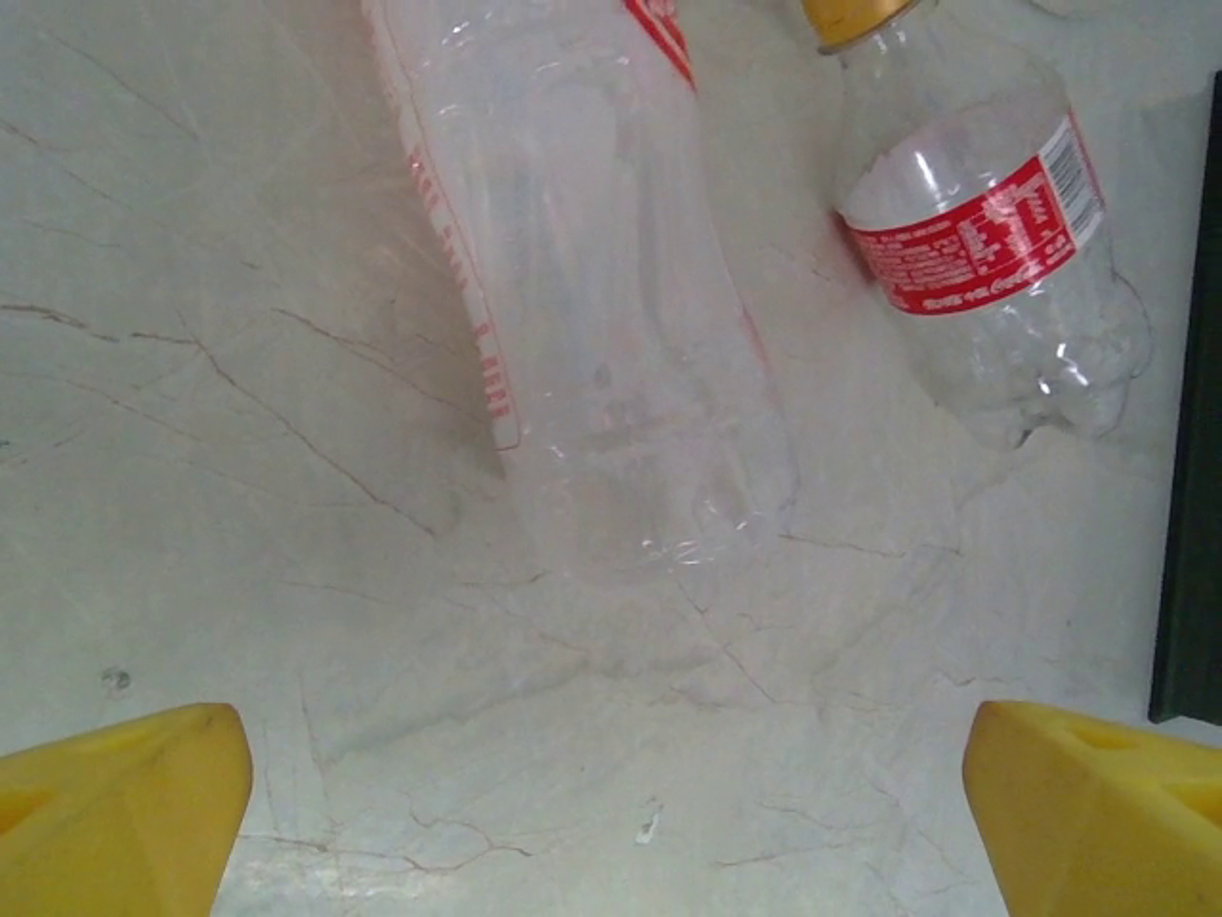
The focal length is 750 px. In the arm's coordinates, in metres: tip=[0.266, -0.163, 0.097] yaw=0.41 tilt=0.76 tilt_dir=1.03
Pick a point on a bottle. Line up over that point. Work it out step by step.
Bottle: pixel (548, 128)
Going straight down, the gripper lands at: (371, 621)
Error right in the image ≈ 0.011 m
Error up in the image ≈ 0.087 m
Image right, in the arm's axes = (cos(yaw), sin(yaw)) = (cos(0.41), sin(0.41)) = (0.917, 0.399)
Image up, in the arm's axes = (-sin(yaw), cos(yaw)) = (-0.399, 0.917)
Move = error right × image right + error up × image up = 0.011 × (0.917, 0.399) + 0.087 × (-0.399, 0.917) = (-0.025, 0.084) m
Target = tip + move = (0.266, -0.163) + (-0.025, 0.084) = (0.241, -0.079) m
Distance to move = √((-0.025)² + 0.084²) = 0.088 m
Lined up already (within 0.02 m)? 0.088 ≥ 0.02, so no
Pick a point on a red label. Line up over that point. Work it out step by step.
Red label: pixel (978, 253)
Going straight down, the gripper lands at: (371, 621)
Error right in the image ≈ 0.144 m
Error up in the image ≈ 0.085 m
Image right, in the arm's axes = (cos(yaw), sin(yaw)) = (cos(0.41), sin(0.41)) = (0.917, 0.399)
Image up, in the arm's axes = (-sin(yaw), cos(yaw)) = (-0.399, 0.917)
Move = error right × image right + error up × image up = 0.144 × (0.917, 0.399) + 0.085 × (-0.399, 0.917) = (0.098, 0.135) m
Target = tip + move = (0.266, -0.163) + (0.098, 0.135) = (0.364, -0.028) m
Distance to move = √(0.098² + 0.135²) = 0.167 m
Lined up already (within 0.02 m)? 0.167 ≥ 0.02, so no
